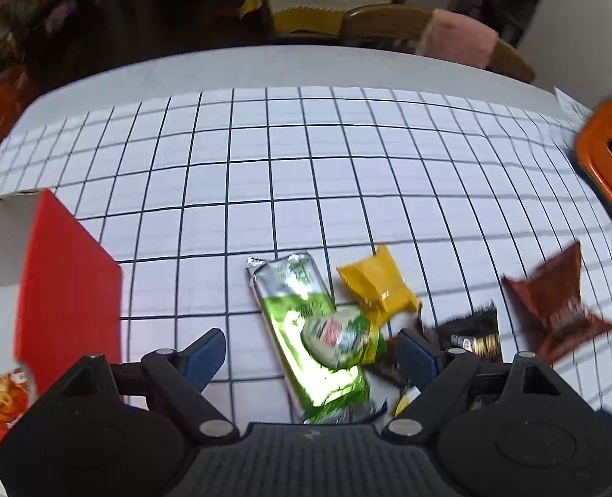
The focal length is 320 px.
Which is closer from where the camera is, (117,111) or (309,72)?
(117,111)

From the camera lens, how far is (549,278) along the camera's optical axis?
205 millimetres

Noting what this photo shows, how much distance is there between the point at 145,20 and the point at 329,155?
2807mm

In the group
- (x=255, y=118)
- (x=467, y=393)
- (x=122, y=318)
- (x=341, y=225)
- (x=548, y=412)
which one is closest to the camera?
(x=548, y=412)

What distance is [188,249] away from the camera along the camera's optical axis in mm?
239

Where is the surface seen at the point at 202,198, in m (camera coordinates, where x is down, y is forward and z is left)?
(-0.042, 0.261, 0.088)

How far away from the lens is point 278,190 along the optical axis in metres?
0.27

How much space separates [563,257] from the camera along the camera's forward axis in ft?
0.68

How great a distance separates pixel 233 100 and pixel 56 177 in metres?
0.22

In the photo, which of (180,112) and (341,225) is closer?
(341,225)

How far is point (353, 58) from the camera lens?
1.286ft

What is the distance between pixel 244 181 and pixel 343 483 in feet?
0.84

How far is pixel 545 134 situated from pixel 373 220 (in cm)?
34.8

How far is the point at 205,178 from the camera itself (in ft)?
0.89

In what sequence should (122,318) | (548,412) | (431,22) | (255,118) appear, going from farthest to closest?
(431,22) > (255,118) > (122,318) > (548,412)

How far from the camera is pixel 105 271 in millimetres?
196

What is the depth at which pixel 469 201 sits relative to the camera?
285 mm

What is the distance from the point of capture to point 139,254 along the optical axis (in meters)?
0.23

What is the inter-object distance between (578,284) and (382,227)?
0.571 ft

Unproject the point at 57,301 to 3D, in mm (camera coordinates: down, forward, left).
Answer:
(27, 132, 132)

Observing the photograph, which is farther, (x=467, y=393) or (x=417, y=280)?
(x=417, y=280)

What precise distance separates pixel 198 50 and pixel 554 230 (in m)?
2.05

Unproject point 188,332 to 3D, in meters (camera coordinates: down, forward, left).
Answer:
(0.058, 0.209, 0.082)
